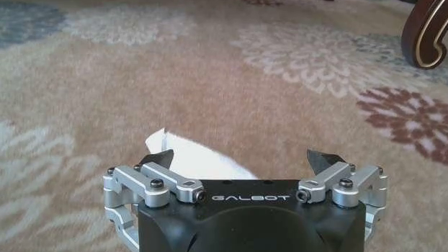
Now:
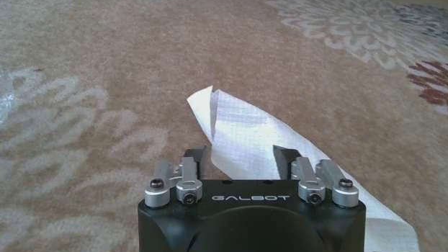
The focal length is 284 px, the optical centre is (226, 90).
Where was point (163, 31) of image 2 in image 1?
[132, 78]
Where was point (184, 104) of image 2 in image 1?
[144, 145]
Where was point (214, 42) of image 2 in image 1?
[179, 84]
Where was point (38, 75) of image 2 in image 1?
[11, 129]
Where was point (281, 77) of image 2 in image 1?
[238, 113]
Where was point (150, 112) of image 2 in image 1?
[112, 155]
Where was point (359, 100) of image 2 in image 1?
[309, 129]
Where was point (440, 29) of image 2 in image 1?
[393, 55]
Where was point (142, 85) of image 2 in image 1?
[108, 130]
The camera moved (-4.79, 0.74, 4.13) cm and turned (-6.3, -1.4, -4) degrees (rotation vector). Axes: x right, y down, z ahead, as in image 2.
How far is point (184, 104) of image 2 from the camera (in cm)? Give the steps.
In image 1: (144, 145)
Lens distortion: small
Without the rotation = (144, 145) rotated by (6.3, 1.4, 4) degrees = (150, 107)
Disparity in x = 150 - 184 = -34 px
Pixels from centre = 150 - 226 = -76 px
Depth = (focal length * move right - pixels from centre * move ahead) / disparity = (284 * (-4.79) - (-76) * 4.13) / (-34) = (-1360.36 - (-313.88)) / (-34) = -1046.48 / (-34) = 30.8 cm
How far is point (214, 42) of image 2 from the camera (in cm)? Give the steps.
In image 1: (179, 84)
Lens distortion: small
Without the rotation = (179, 84) rotated by (6.3, 1.4, 4) degrees = (187, 50)
Disparity in x = 187 - 214 = -27 px
Pixels from centre = 187 - 226 = -39 px
Depth = (focal length * move right - pixels from centre * move ahead) / disparity = (284 * (-4.79) - (-39) * 4.13) / (-27) = (-1360.36 - (-161.07)) / (-27) = -1199.29 / (-27) = 44.4 cm
